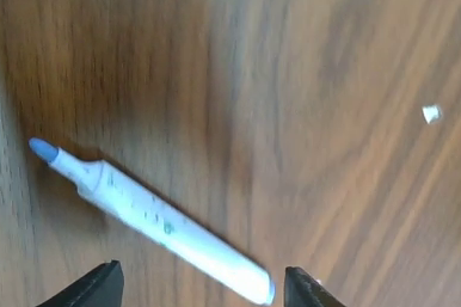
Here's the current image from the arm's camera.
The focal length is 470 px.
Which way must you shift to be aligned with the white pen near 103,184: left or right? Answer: Left for the white pen near 103,184.
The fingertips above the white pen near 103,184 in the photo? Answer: No.
